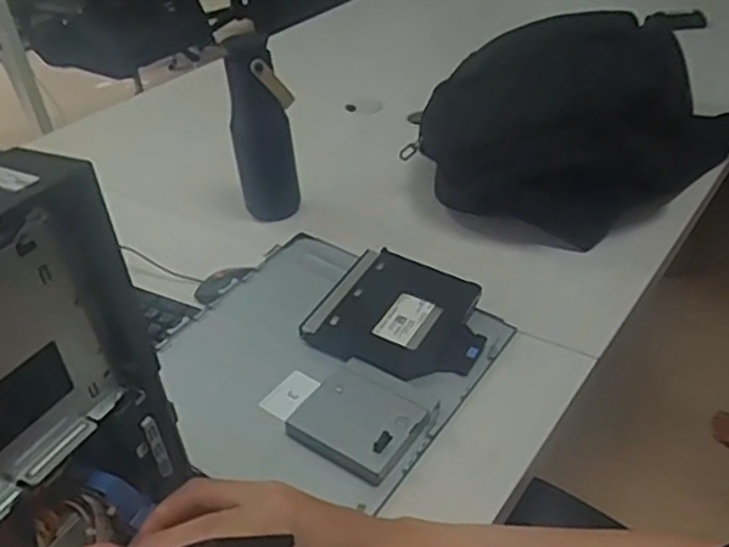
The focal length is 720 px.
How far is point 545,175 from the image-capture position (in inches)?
29.51

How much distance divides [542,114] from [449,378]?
314 millimetres

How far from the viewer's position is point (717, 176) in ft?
3.017

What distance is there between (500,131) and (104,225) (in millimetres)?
476

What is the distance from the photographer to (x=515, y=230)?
2.778 feet

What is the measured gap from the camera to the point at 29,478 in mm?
431

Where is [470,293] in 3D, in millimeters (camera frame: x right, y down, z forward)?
(105, 20, 707)

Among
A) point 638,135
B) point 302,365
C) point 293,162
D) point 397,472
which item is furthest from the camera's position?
point 293,162

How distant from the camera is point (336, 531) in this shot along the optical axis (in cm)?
43.0

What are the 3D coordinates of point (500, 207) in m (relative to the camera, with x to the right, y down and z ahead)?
(0.158, -0.077, 0.829)

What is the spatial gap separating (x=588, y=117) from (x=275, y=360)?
1.384ft

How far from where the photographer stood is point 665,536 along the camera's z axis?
19.64 inches

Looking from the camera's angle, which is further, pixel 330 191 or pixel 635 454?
pixel 635 454

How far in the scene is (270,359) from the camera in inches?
26.30

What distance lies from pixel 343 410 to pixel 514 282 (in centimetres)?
28.0

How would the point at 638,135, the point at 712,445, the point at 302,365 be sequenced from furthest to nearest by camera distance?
the point at 712,445 > the point at 638,135 > the point at 302,365

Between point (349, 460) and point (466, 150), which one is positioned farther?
point (466, 150)

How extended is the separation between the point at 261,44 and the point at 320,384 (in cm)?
39.6

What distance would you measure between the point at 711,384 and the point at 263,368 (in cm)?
129.9

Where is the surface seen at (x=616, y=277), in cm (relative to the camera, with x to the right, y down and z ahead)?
(27.4, 0.5, 77.9)

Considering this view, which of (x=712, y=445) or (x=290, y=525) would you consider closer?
(x=290, y=525)

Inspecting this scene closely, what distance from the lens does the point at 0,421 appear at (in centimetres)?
46.0

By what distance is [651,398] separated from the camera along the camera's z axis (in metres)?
1.601
